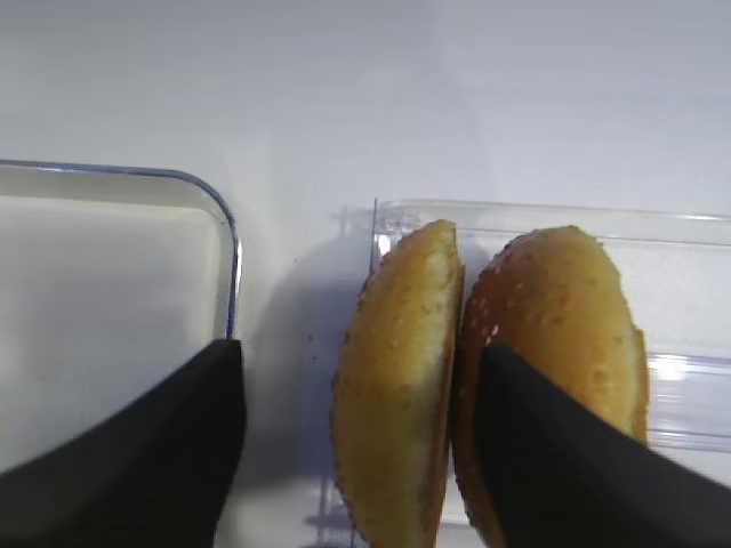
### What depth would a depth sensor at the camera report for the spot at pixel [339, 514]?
22.1 cm.

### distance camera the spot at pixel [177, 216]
23.1 cm.

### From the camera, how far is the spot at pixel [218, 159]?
23.2 cm.

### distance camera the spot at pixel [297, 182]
22.9 cm.

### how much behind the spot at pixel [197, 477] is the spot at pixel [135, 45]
14.5 cm.

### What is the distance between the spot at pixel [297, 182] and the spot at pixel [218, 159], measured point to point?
3.5 cm.

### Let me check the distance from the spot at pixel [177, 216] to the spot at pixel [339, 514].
13.6 cm.

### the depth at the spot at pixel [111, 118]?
23.7 cm.

